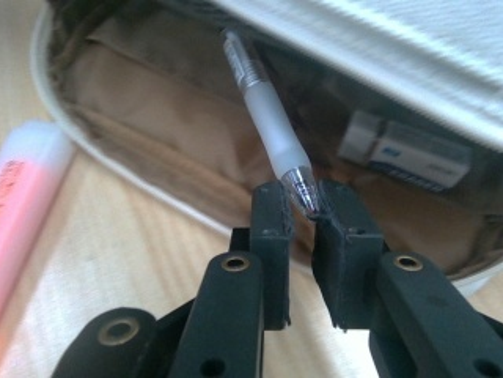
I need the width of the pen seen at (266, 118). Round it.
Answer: 1 centimetre
